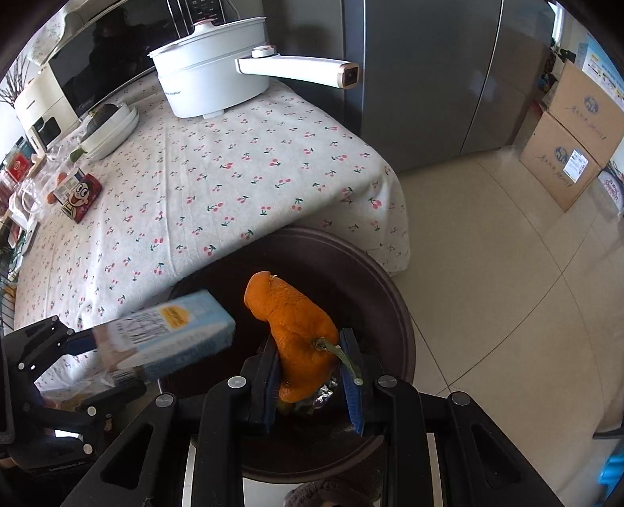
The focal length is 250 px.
* **front-most of the surface at (348, 189), the surface at (222, 408):** the surface at (222, 408)
* **front-most of the surface at (252, 200), the surface at (287, 473):** the surface at (287, 473)
* **front-most of the surface at (297, 168), the surface at (300, 471):** the surface at (300, 471)
* **distance the surface at (252, 200) to the surface at (287, 473):** 10.5 in
* **the surface at (188, 206) depth estimate:** 10.0 in
* **Euclidean distance the surface at (348, 189) to the surface at (222, 408):** 9.4 in
